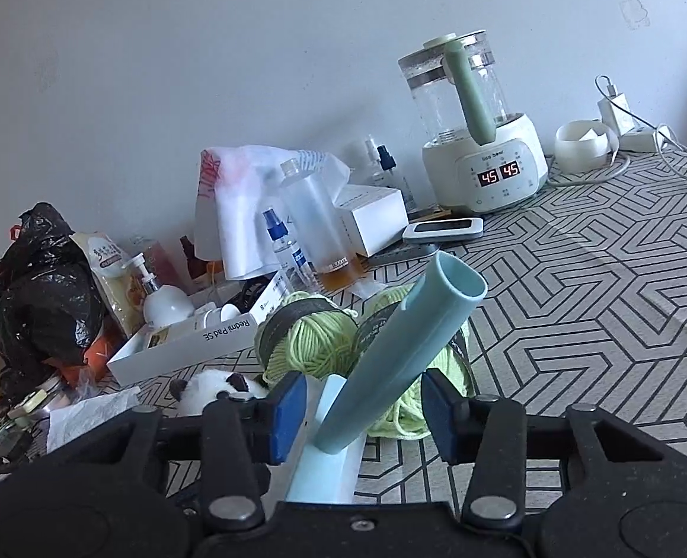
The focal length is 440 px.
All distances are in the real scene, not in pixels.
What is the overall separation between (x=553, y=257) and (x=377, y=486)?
0.27 m

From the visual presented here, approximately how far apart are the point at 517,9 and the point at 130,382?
0.84m

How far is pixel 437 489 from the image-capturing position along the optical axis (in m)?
0.21

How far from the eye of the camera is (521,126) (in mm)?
506

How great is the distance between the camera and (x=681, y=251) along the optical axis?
11.20 inches

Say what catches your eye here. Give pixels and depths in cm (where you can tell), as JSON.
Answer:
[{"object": "teal tube", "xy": [405, 354]}, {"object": "white plush toy", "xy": [219, 387]}, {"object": "kettle", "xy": [473, 147], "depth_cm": 50.3}]

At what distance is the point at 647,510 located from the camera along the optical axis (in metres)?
0.05

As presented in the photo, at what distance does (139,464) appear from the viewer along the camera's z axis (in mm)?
66

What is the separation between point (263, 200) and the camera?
0.54m

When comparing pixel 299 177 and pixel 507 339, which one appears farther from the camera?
pixel 299 177

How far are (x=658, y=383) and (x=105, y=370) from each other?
70.0 centimetres

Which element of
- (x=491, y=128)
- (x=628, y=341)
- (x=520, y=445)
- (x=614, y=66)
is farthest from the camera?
(x=614, y=66)

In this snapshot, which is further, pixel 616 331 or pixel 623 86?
pixel 623 86

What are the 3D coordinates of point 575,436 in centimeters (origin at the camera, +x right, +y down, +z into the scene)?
(4.5, 3.1, 7.4)

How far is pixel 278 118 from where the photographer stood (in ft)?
2.36

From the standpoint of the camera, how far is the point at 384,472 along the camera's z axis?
23.8cm

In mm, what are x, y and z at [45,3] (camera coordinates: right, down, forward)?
(-641, -582, 641)

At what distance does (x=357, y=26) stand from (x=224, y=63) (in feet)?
0.78
